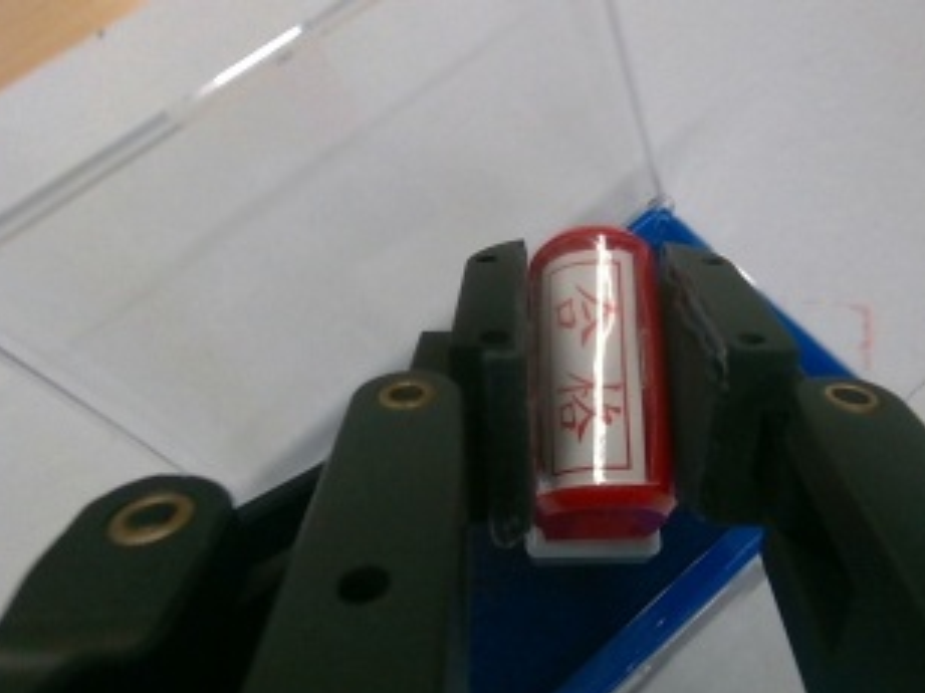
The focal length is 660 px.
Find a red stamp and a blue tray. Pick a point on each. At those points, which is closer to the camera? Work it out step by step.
Red stamp: at (598, 375), depth ~ 10.2 cm
Blue tray: at (589, 634), depth ~ 14.3 cm
Compare the depths: 10.2 < 14.3
Answer: red stamp
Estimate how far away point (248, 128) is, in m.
0.23
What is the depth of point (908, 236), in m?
0.19
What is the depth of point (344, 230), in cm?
20.7
